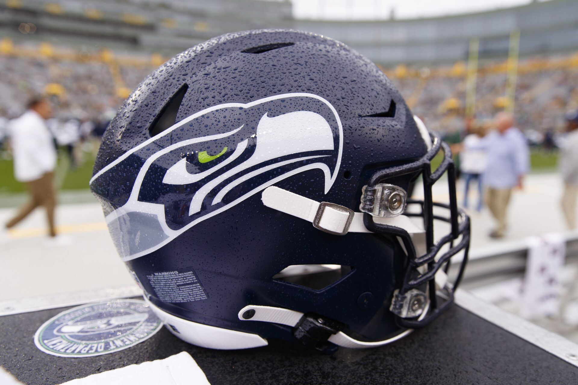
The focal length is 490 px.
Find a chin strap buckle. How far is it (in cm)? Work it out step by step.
Location: (316, 331)
Endpoints: (293, 328), (340, 331)
Size in pixels = sqrt((340 - 293)**2 + (331 - 328)**2) = 47 px
Actual size ~ 4.0 cm
Distance from the camera = focal length * actual size / size in pixels = 490 * 4.0 / 47 = 41.7 cm
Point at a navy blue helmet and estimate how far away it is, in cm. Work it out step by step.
Location: (281, 197)
Endpoints: (110, 124), (460, 275)
Size in pixels = sqrt((460 - 110)**2 + (275 - 124)**2) = 381 px
Actual size ~ 32.1 cm
Distance from the camera = focal length * actual size / size in pixels = 490 * 32.1 / 381 = 41.3 cm
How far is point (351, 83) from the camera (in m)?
0.425
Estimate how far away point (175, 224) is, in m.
0.394
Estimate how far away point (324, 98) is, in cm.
40.6
